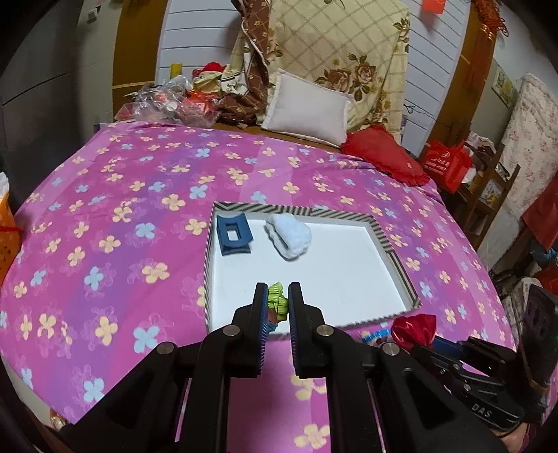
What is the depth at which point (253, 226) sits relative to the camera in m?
0.378

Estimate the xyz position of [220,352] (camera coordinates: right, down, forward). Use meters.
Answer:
(-0.020, 0.040, 0.063)

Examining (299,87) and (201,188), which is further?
(299,87)

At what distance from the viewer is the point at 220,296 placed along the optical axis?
271 mm

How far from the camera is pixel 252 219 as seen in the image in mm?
387

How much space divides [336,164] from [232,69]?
29.14 inches

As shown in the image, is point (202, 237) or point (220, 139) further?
point (220, 139)

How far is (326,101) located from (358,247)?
0.845 meters

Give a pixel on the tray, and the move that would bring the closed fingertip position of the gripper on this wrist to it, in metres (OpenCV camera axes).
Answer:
[348, 273], offset (0.119, 0.032, 0.219)

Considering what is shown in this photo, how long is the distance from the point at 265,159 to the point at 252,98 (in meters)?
0.470

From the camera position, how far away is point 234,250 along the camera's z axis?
0.319 metres

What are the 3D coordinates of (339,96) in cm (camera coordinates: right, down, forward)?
(31.4, -72.3, 92.8)

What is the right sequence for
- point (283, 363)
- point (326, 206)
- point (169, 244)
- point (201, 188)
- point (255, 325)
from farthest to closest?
1. point (326, 206)
2. point (201, 188)
3. point (169, 244)
4. point (283, 363)
5. point (255, 325)

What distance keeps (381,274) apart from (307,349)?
0.346 meters

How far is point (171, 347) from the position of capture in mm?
63

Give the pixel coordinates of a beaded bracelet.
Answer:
[278,300]

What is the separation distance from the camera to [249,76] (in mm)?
773

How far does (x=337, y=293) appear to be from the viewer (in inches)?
12.46

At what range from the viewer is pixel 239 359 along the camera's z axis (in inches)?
2.54
